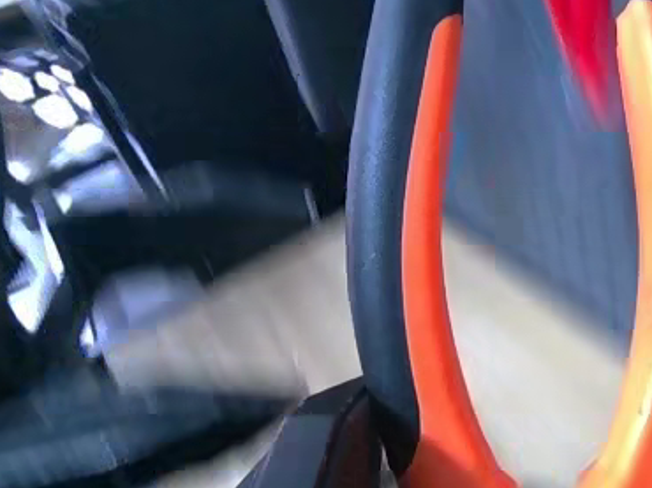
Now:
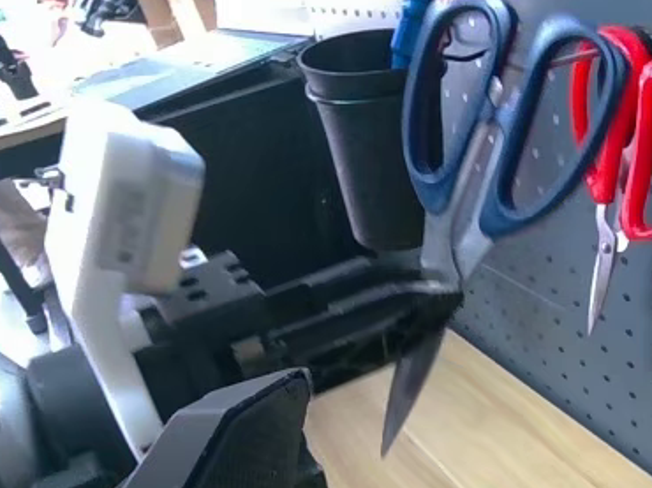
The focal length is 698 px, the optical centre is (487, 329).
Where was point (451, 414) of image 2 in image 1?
hidden
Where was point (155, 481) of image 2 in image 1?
on the gripper
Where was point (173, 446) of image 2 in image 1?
on the gripper
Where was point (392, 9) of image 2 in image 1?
out of view
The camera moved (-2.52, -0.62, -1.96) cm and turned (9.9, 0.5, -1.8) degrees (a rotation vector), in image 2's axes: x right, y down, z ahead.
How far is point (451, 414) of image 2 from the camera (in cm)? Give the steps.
In image 1: hidden, so can't triangulate
Estimated depth ≈ 54.3 cm
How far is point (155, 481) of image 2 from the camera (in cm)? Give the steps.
In image 1: it moves with the camera, so can't triangulate
Estimated depth ≈ 7.1 cm
